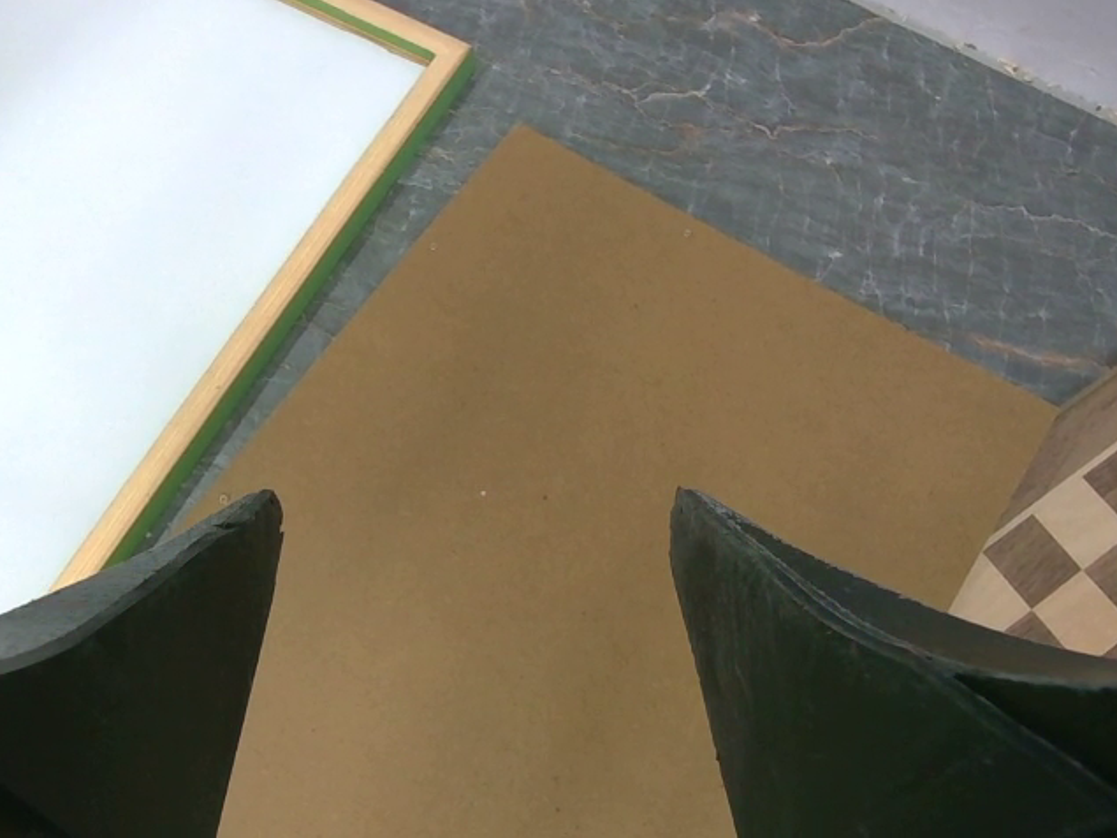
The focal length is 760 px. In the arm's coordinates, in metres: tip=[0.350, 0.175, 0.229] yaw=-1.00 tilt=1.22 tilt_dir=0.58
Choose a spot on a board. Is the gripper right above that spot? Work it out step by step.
Board: at (1105, 557)
Where the gripper would land: (483, 606)
Error right in the picture ≈ 0.274 m
Error up in the picture ≈ 0.020 m
Picture right, in the arm's axes = (cos(yaw), sin(yaw)) = (cos(-1.00), sin(-1.00)) = (0.540, -0.841)
Picture up, in the arm's axes = (-sin(yaw), cos(yaw)) = (0.841, 0.540)
Move = error right × picture right + error up × picture up = 0.274 × (0.540, -0.841) + 0.020 × (0.841, 0.540) = (0.165, -0.220) m
Target = tip + move = (0.350, 0.175) + (0.165, -0.220) = (0.515, -0.045) m
Distance to move = √(0.165² + (-0.220)²) = 0.275 m
Lined up (within 0.02 m)? 0.275 ≥ 0.02, so no
